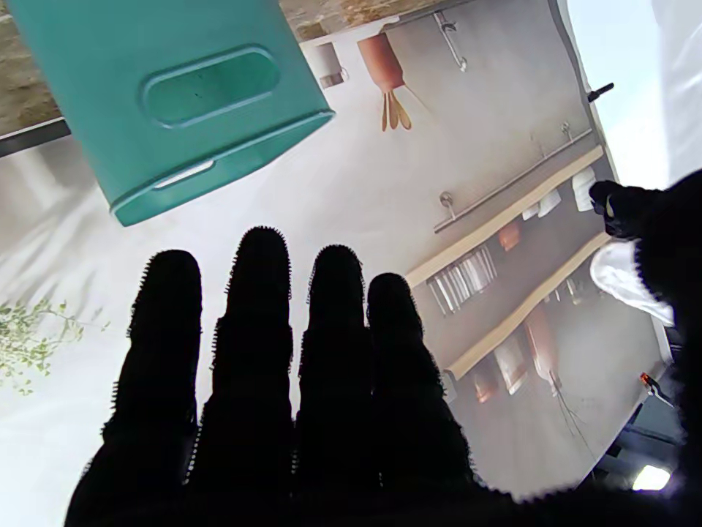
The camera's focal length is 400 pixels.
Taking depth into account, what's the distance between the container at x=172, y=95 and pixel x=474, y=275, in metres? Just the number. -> 0.720
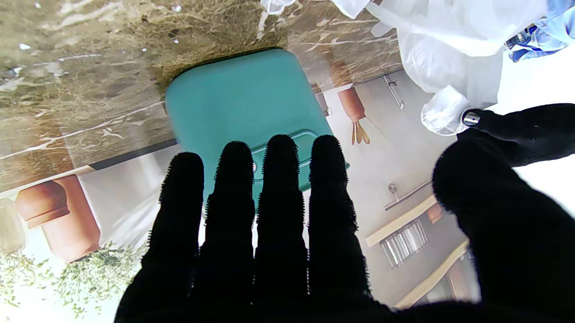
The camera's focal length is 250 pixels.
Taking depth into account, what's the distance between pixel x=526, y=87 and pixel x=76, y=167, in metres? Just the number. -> 1.555
